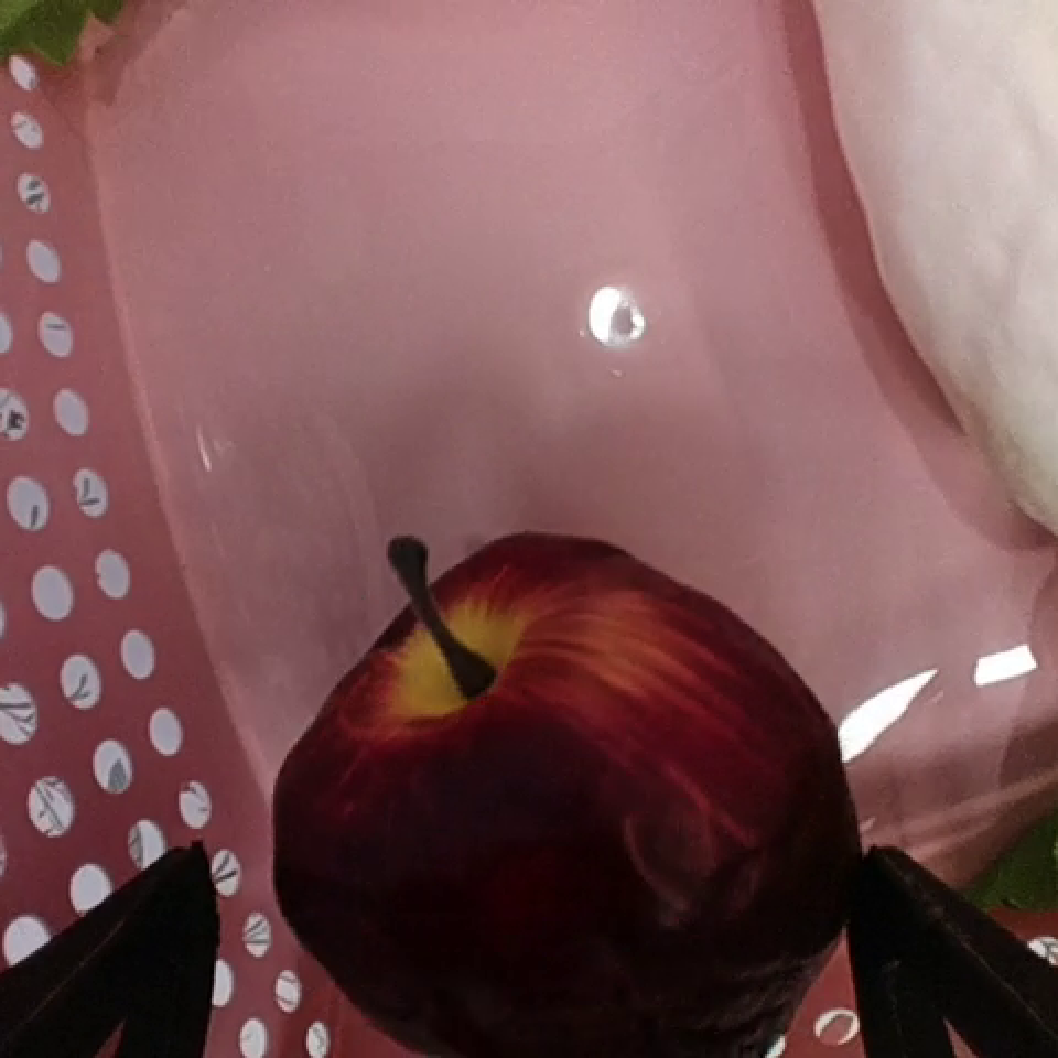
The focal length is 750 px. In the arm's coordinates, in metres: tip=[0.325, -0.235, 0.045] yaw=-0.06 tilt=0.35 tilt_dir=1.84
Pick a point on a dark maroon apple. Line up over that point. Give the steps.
Dark maroon apple: at (560, 816)
Going straight down, the gripper lands at: (533, 899)
Error right in the image: about 0.005 m
Error up in the image: about 0.024 m
Image right, in the arm's axes = (cos(yaw), sin(yaw)) = (cos(-0.06), sin(-0.06)) = (0.998, -0.060)
Image up, in the arm's axes = (-sin(yaw), cos(yaw)) = (0.060, 0.998)
Move = error right * image right + error up * image up = 0.005 * (0.998, -0.060) + 0.024 * (0.060, 0.998) = (0.006, 0.024) m
Goal = tip + move = (0.325, -0.235) + (0.006, 0.024) = (0.331, -0.211) m
Length of the move = sqrt(0.006^2 + 0.024^2) = 0.025 m
Lined up to begin with (within 0.02 m)? 0.025 >= 0.02, so no
